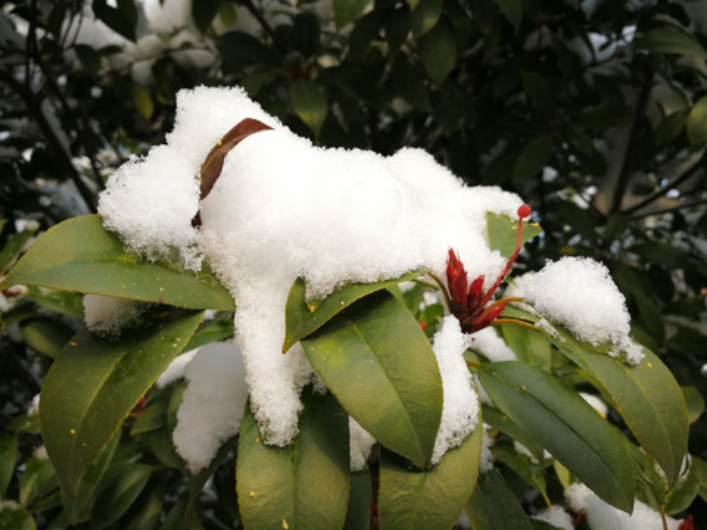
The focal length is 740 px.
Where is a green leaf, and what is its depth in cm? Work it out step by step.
Location: (103, 387)
Edges: (47, 452), (174, 309)
Span in pixels = √((174 − 47)² + (452 − 309)²) = 191 px
Physical span ≈ 6.0 cm
Depth = focal length × physical span / span in pixels = 740 × 6.0 / 191 = 23.2 cm
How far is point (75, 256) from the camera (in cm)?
22.5
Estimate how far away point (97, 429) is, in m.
0.224
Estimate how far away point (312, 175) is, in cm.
26.2
